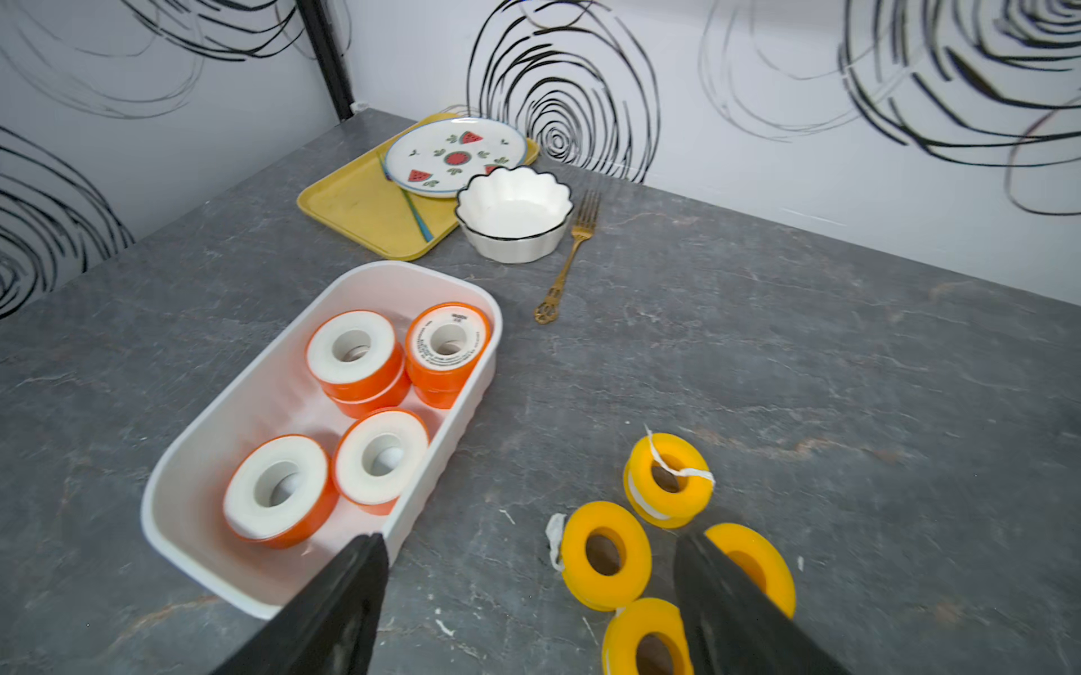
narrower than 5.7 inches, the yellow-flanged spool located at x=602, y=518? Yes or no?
Yes
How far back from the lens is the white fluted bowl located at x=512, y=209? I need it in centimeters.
49.5
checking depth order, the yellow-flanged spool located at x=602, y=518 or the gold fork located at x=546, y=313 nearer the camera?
yellow-flanged spool
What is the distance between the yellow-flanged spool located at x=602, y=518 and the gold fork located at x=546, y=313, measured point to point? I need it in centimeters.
19.9
